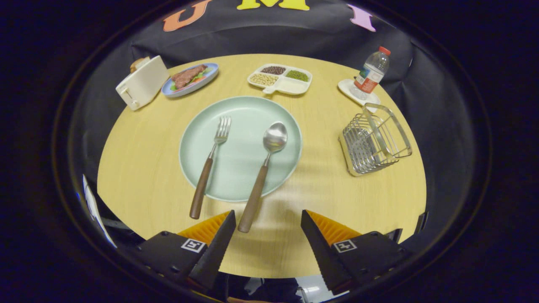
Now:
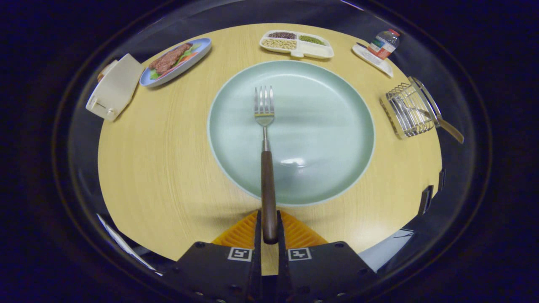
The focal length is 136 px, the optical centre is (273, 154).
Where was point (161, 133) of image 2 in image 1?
[162, 132]
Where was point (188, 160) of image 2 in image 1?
[169, 153]
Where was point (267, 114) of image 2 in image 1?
[222, 136]
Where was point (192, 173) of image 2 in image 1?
[168, 162]
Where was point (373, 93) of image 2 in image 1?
[334, 129]
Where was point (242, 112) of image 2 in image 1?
[209, 132]
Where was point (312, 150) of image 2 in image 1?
[240, 167]
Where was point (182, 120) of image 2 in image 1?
[177, 128]
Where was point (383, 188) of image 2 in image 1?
hidden
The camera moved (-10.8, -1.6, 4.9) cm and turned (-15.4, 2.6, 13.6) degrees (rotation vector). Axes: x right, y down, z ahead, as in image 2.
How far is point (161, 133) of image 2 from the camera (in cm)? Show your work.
In image 1: (162, 132)
Lens distortion: too large to triangulate
Depth ≈ 15.9 cm
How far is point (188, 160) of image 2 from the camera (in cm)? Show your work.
In image 1: (169, 153)
Lens distortion: too large to triangulate
Depth ≈ 15.4 cm
